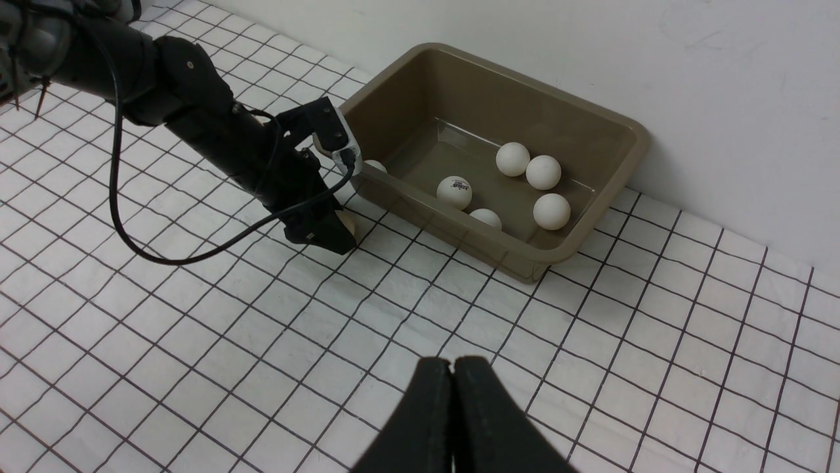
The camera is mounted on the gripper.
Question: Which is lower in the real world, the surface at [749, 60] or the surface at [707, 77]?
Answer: The surface at [707, 77]

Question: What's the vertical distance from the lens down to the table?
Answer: 50.8 cm

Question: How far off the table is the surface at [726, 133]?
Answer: 12.0 cm

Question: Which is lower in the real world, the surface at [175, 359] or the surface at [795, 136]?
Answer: The surface at [175, 359]

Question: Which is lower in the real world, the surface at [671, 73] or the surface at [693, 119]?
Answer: The surface at [693, 119]

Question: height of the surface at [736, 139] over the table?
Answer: 11.7 cm

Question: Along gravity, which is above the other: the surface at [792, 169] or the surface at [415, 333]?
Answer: The surface at [792, 169]

